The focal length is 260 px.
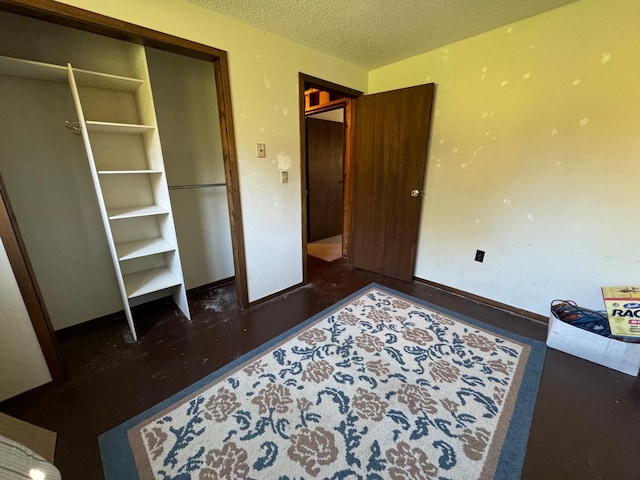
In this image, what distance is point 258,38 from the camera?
6.53 feet

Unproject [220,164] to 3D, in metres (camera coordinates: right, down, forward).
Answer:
(-0.99, -0.75, 2.63)

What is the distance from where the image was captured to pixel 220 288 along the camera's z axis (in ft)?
9.21

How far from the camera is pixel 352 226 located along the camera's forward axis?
10.7ft

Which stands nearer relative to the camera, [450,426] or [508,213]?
[450,426]

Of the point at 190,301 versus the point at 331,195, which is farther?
the point at 331,195

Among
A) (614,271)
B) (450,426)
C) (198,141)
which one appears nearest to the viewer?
(450,426)

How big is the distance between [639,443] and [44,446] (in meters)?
2.71

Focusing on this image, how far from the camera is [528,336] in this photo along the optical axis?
199 cm

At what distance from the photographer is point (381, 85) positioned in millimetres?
2818

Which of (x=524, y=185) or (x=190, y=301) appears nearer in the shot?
(x=524, y=185)

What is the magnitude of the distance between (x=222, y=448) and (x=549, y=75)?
3.03 meters

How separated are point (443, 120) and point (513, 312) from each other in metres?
1.81

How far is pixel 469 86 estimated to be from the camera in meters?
2.22

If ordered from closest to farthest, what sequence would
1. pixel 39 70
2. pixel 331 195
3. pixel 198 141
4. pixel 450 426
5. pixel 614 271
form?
pixel 450 426 < pixel 39 70 < pixel 614 271 < pixel 198 141 < pixel 331 195

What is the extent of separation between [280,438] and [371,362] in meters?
0.72

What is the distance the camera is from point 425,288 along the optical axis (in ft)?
9.04

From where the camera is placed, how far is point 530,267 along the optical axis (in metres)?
2.17

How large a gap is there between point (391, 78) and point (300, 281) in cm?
230

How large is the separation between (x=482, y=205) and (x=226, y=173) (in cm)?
219

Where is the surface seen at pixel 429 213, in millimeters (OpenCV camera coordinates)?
(1114, -270, 2684)

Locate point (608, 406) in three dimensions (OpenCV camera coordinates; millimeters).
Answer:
(1556, 898, 1423)

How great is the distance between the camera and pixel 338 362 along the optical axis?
1.72 metres
